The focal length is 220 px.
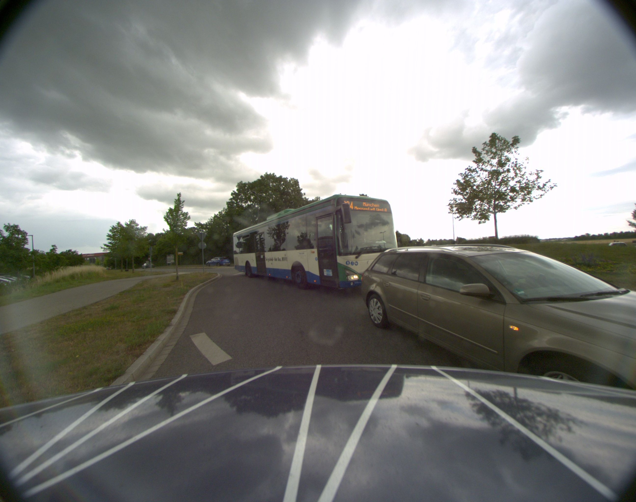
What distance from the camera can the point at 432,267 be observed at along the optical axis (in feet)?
9.87

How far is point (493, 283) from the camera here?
3074mm

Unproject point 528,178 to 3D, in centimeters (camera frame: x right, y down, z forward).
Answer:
(1338, -477, 1430)

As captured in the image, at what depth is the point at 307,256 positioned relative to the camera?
753cm

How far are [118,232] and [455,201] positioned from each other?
3845 cm

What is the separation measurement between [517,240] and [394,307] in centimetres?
1529

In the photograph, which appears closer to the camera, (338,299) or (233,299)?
(338,299)

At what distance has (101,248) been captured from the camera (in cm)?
2820

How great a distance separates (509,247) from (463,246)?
343 cm

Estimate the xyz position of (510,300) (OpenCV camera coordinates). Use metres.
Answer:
(2.23, 0.55, 2.61)

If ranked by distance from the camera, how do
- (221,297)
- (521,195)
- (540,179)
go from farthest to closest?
(521,195)
(540,179)
(221,297)

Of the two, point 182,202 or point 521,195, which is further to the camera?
point 521,195

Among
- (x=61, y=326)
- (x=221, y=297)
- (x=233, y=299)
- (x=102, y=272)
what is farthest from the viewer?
(x=102, y=272)

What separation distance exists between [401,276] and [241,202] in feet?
151

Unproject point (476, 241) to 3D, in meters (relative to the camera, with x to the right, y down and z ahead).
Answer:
(10.77, -0.85, 15.33)

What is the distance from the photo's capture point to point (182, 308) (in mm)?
6695

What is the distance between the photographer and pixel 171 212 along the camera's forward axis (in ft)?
43.6

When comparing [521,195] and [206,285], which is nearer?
[206,285]

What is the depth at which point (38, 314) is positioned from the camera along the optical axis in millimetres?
6921

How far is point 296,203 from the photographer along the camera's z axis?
40930 mm

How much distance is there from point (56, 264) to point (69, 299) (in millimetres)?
35328

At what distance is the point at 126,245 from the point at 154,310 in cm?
2341

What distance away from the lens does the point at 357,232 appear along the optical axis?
857 centimetres
